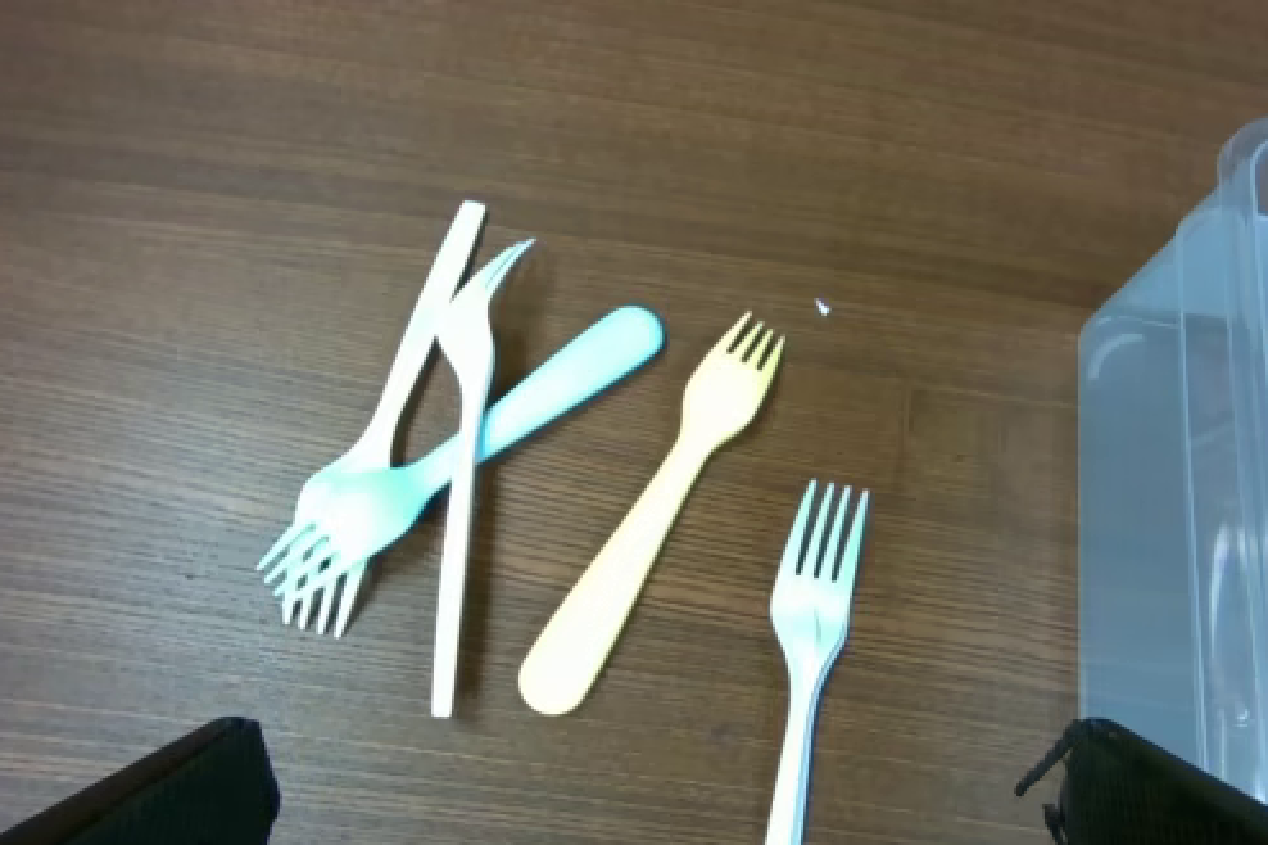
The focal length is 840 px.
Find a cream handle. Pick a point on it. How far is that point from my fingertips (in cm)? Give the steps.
Where the fingertips would meet: pixel (664, 760), depth ≈ 9.5 cm
Cream handle: pixel (563, 663), depth ≈ 26.6 cm
Forward = object depth - fingertip depth = 26.6 - 9.5 = 17.1 cm
Right of the fingertips ≈ -3.4 cm
Down from the fingertips ≈ 3.0 cm
Total distance = √(forward² + right² + down²) = √(17.1² + (-3.4)² + 3.0²) = 17.7 cm
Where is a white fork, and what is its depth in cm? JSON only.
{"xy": [814, 579], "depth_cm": 28.3}
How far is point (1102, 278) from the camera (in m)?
0.337
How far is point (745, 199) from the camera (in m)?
0.334
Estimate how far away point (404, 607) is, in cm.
27.0
